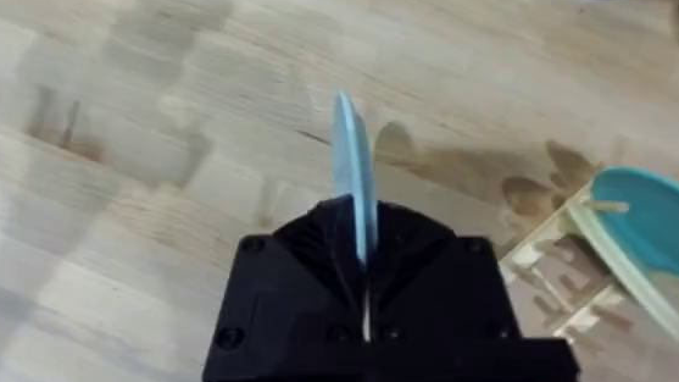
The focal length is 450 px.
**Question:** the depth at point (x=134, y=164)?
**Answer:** approximately 40.8 centimetres

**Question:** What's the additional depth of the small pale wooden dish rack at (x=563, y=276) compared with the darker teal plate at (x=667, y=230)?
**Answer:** approximately 8.0 centimetres

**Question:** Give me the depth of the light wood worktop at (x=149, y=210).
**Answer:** approximately 40.7 centimetres

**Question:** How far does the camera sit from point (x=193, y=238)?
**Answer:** approximately 40.2 centimetres

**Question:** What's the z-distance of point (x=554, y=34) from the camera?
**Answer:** approximately 36.4 centimetres

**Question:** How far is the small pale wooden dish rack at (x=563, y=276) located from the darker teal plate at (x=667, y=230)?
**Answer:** approximately 9.7 centimetres

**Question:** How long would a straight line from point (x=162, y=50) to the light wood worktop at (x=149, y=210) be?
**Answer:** approximately 14.4 centimetres

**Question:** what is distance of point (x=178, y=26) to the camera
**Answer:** approximately 40.3 centimetres

